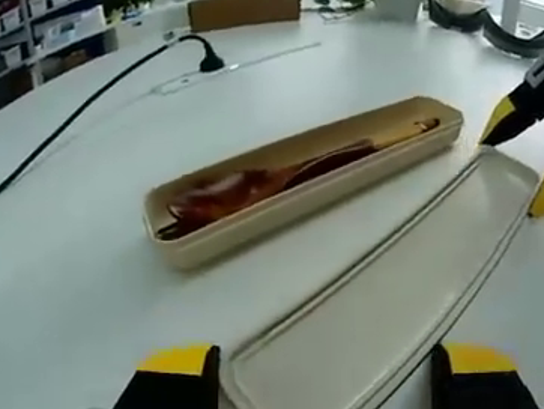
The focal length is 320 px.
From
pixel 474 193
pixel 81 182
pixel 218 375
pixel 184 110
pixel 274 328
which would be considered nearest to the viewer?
pixel 218 375

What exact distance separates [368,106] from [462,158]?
0.11 meters

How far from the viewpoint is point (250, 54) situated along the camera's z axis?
0.48m

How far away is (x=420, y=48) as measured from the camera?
0.47 meters

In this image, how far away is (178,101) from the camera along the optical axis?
350mm

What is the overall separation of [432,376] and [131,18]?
122.49 inches

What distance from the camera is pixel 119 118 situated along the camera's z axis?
13.55 inches

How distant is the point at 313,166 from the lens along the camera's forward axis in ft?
0.62

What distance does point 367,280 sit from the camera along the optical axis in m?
0.14

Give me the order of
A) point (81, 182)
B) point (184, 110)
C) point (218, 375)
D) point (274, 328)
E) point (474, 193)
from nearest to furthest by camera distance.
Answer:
point (218, 375) < point (274, 328) < point (474, 193) < point (81, 182) < point (184, 110)

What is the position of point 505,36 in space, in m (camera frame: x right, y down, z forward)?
(0.473, -0.364, 0.467)

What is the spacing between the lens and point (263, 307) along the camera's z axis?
0.14m

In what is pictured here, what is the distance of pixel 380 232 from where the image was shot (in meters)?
0.17

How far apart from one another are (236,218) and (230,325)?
0.170ft

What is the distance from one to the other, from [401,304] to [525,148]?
0.21 m

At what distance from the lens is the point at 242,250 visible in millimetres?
169

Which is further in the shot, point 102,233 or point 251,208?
point 102,233

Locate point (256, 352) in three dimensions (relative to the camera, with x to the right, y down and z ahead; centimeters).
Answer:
(-0.9, 6.1, 12.3)

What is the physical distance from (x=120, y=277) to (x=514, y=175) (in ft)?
0.91

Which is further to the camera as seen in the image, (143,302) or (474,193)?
(474,193)

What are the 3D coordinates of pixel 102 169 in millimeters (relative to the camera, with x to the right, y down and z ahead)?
(-154, -30, 257)

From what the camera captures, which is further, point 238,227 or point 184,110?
point 184,110

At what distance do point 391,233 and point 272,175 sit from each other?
7.5cm
